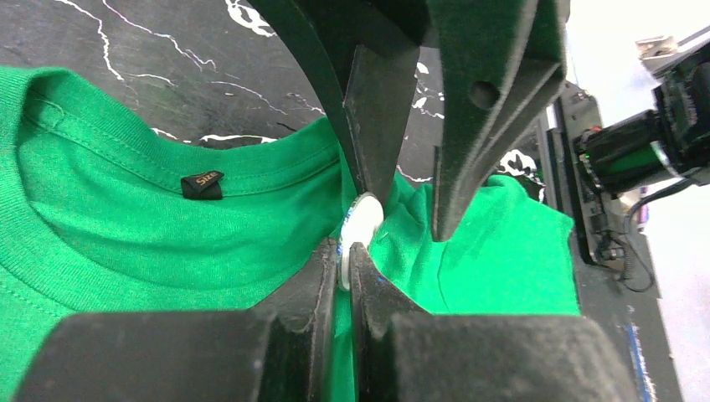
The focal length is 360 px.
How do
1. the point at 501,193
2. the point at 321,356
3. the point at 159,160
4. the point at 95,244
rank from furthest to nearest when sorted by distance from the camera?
the point at 501,193
the point at 159,160
the point at 95,244
the point at 321,356

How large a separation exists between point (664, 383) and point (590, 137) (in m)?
0.22

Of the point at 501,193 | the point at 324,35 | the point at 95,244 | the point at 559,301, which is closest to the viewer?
the point at 324,35

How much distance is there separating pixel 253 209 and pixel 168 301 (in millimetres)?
53

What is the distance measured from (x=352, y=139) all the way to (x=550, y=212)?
8.94 inches

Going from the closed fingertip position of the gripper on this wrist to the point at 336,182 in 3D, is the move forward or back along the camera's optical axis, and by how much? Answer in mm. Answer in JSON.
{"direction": "forward", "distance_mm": 45}

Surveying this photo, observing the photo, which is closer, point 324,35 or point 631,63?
point 324,35

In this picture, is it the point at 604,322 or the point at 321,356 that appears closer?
the point at 321,356

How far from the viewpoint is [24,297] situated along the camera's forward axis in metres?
0.12

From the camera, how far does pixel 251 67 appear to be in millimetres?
203

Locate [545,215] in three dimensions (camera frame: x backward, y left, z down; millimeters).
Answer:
(-288, -158, 9)

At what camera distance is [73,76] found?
0.14 m

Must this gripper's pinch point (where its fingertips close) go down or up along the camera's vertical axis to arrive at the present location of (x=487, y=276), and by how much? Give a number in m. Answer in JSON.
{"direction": "down", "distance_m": 0.030}

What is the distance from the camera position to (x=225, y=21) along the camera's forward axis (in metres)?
0.20

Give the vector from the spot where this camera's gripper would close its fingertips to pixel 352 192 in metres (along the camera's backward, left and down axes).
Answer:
(-0.027, -0.004, -0.024)

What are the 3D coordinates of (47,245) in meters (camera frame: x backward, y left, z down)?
(-0.123, 0.103, 0.014)

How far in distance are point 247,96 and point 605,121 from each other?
42.0 centimetres

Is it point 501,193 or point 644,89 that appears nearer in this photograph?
point 501,193

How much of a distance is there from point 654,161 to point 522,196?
0.12m

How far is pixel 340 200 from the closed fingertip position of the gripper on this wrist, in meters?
0.04

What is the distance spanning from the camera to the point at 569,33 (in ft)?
1.46

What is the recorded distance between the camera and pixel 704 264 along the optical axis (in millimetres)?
423

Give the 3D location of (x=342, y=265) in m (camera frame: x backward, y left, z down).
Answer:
(-0.135, 0.002, 0.023)

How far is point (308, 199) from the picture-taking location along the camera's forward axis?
0.610 ft

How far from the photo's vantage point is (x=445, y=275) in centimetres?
21.9

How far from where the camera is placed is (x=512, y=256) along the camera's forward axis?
256mm

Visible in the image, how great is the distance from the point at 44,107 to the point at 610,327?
0.40m
